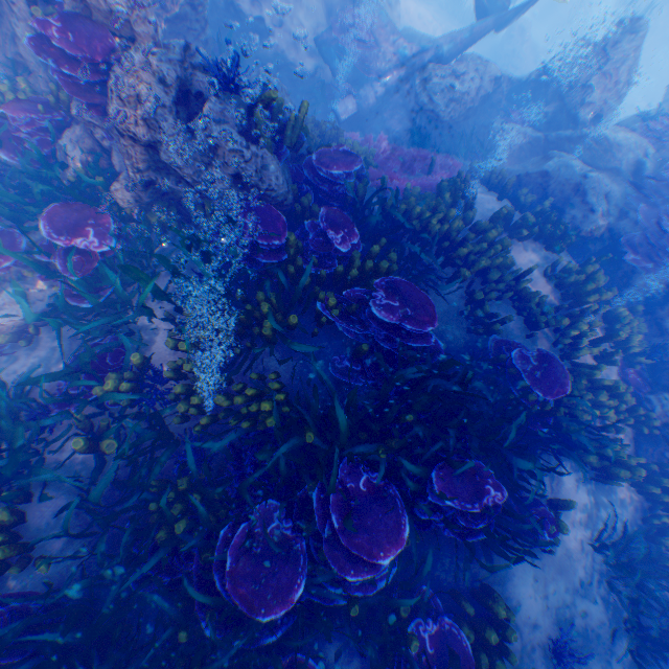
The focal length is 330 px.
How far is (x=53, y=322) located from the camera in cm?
447

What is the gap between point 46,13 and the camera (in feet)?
18.7

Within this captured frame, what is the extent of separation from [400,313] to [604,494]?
20.3 feet

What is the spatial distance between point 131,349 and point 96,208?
2.53 m

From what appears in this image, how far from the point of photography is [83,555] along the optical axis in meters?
4.02

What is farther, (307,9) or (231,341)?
(307,9)

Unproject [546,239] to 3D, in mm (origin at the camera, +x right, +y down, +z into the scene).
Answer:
(5216, -2331, 8242)

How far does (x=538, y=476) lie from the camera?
499cm

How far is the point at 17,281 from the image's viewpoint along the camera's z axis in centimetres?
480

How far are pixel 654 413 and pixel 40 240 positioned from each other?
12.1 meters

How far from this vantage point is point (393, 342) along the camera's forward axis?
508cm

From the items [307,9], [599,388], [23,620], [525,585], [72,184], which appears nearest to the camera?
[23,620]

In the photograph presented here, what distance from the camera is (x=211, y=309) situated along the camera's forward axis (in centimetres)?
461

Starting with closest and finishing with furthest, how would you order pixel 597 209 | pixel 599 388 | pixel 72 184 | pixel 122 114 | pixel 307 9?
pixel 122 114 → pixel 72 184 → pixel 599 388 → pixel 597 209 → pixel 307 9

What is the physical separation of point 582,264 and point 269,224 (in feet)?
26.2

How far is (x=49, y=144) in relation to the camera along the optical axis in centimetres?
602

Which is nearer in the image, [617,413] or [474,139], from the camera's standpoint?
[617,413]

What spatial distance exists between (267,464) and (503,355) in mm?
4277

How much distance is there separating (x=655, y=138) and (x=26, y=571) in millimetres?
17553

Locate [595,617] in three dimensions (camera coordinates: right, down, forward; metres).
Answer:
(4.49, 4.86, 5.75)

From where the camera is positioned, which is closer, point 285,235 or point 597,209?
point 285,235

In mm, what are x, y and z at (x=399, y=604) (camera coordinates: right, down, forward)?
(854, 3531, 4371)

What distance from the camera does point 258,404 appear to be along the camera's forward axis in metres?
4.39
